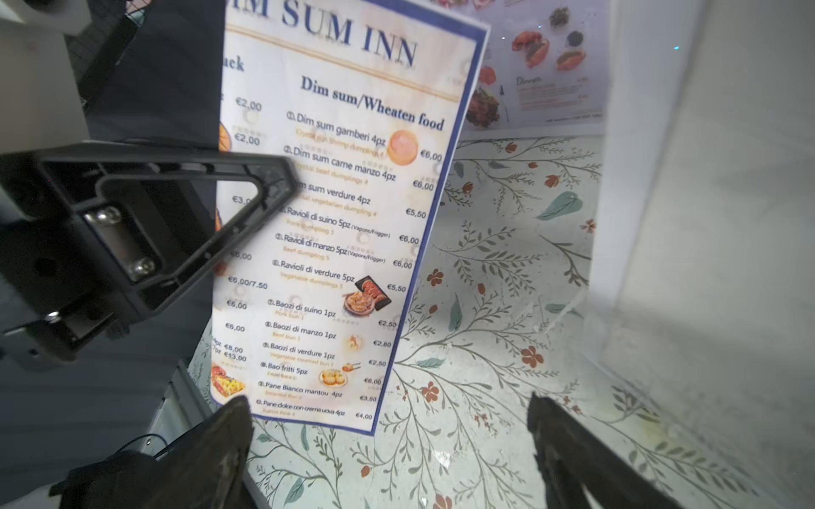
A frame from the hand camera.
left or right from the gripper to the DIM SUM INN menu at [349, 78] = left
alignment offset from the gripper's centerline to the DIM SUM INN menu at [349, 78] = left: 0.02 m, then up: 0.09 m
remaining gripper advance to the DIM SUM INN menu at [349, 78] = 0.07 m
